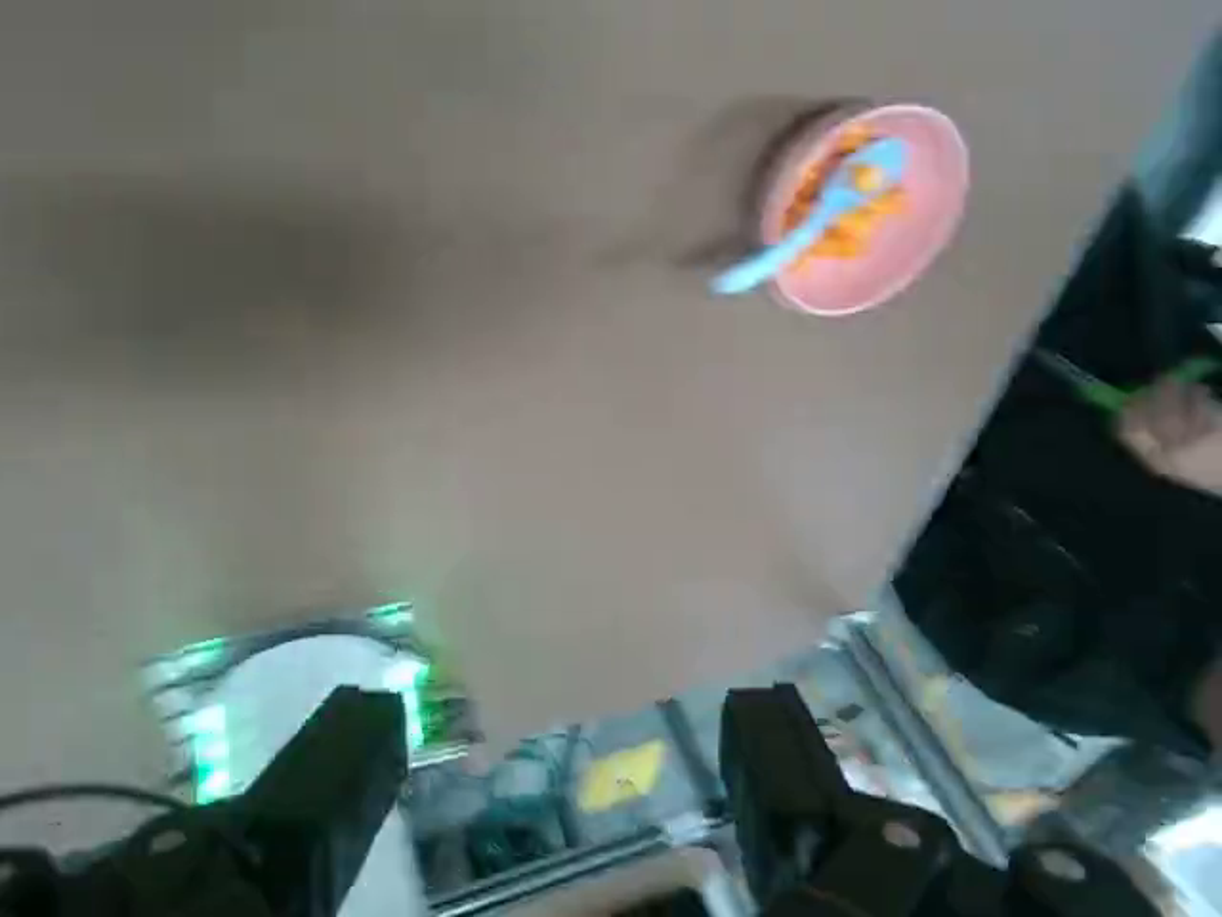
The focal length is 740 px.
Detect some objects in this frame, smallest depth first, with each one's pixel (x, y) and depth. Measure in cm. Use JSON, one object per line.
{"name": "orange food piece", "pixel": [852, 138], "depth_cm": 45.0}
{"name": "light blue spoon", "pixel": [839, 197], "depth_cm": 45.9}
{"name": "orange food piece", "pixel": [867, 178], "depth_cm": 46.1}
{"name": "pink bowl", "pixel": [936, 176], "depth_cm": 46.9}
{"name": "orange food piece", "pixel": [892, 201], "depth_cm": 48.8}
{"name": "orange food piece", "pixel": [860, 226], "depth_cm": 49.1}
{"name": "orange food piece", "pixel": [844, 247], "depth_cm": 49.6}
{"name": "white round device", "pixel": [264, 700], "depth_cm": 56.2}

